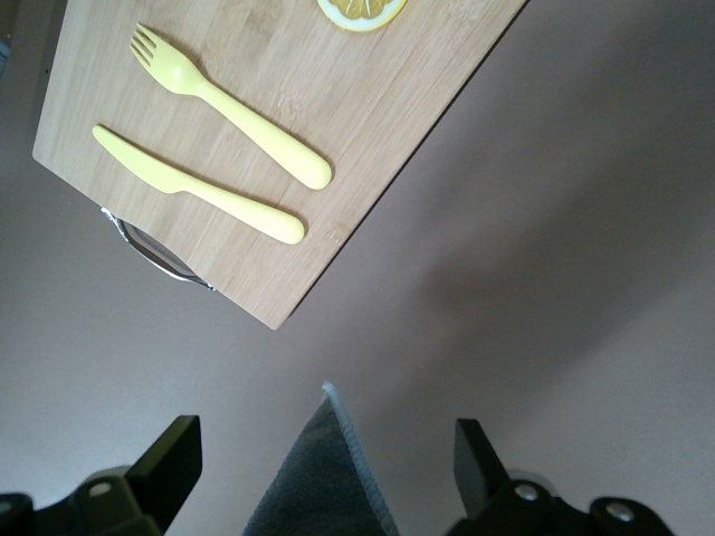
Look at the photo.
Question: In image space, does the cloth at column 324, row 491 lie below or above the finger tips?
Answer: Below.

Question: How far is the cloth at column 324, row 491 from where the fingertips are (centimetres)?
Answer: Approximately 2.4 cm.

